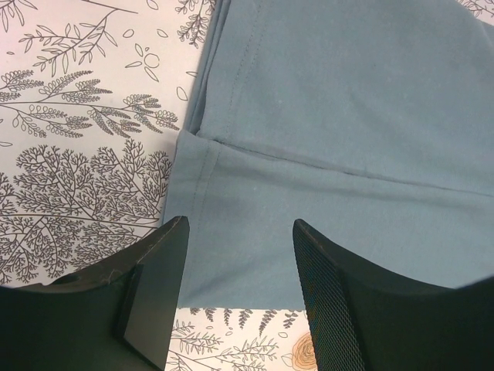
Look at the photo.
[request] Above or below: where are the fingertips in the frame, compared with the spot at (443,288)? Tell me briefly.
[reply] The fingertips appear above the spot at (443,288) in the frame.
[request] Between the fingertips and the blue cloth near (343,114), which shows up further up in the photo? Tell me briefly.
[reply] In the photo, the blue cloth near (343,114) appears further up.
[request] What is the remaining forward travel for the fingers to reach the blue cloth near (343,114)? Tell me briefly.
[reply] Close to 9.5cm.
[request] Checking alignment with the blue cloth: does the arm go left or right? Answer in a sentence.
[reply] I'd say right.
